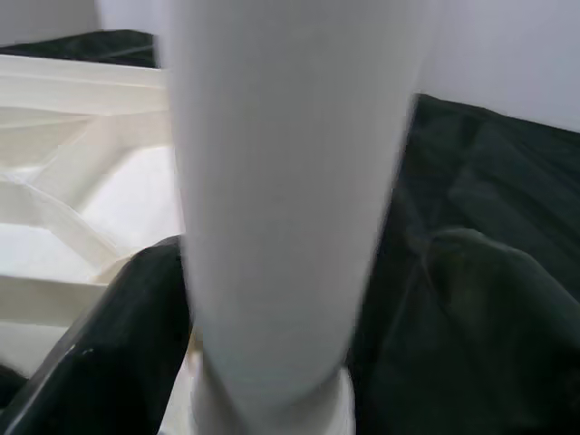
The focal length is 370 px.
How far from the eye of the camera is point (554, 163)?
416 millimetres

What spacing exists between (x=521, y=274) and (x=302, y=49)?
6.0 cm

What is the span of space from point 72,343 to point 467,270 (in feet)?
0.25

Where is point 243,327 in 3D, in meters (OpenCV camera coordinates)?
(-0.008, 0.019, 0.062)

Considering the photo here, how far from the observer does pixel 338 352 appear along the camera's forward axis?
0.235ft

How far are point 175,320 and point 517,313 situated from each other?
64mm

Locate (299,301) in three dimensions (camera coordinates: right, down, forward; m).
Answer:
(0.002, 0.014, 0.059)

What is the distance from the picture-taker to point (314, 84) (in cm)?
4.8

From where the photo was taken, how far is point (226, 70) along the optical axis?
1.87 inches

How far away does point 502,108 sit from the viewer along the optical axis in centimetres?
43.3

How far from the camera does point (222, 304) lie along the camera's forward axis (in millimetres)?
61

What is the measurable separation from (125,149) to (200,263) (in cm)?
30.0

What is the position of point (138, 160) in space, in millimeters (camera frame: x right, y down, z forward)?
(-130, -46, 317)

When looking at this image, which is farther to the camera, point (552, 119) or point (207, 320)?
point (552, 119)

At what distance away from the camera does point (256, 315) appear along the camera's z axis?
60 mm

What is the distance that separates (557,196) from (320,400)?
0.41 meters

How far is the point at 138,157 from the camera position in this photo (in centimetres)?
32.2

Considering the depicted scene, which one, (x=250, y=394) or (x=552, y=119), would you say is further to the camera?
(x=552, y=119)

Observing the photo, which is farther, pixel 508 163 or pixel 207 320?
pixel 508 163

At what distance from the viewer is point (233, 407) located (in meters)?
0.07

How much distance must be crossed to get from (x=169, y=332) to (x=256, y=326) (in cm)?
1.8
